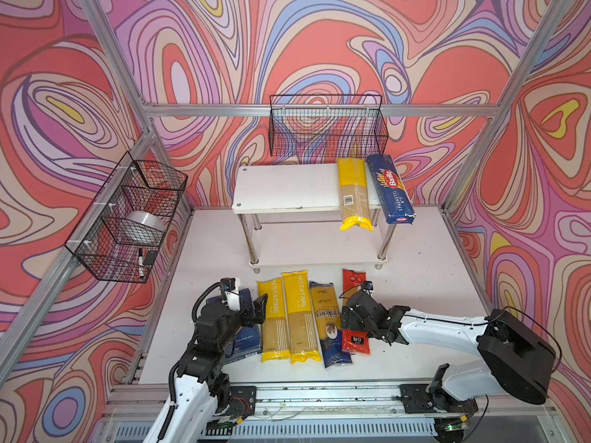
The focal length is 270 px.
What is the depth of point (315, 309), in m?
0.907
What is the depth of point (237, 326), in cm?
69.9
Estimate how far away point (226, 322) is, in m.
0.633
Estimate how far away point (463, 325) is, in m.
0.507
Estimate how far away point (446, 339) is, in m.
0.527
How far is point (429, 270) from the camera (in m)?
1.035
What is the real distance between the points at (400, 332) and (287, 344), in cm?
37.2
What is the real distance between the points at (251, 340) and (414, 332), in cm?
45.4
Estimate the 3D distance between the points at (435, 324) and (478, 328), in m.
0.081
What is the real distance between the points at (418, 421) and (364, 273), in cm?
46.2
